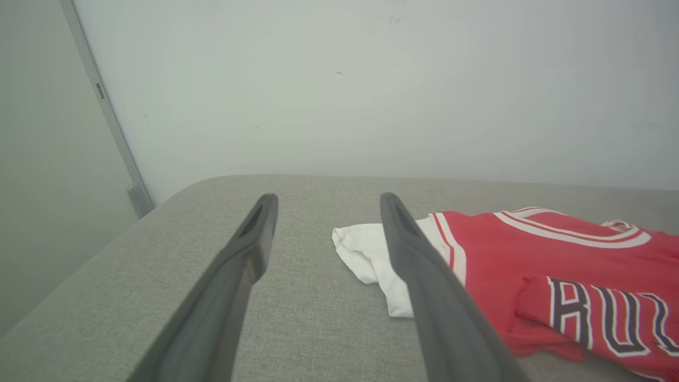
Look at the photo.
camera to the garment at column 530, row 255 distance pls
231 mm
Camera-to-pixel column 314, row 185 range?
443 mm
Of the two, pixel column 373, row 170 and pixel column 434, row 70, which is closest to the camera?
pixel column 434, row 70
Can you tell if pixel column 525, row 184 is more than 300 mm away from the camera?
yes
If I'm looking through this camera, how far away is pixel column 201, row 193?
449 mm
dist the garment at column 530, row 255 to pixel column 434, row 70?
413 mm
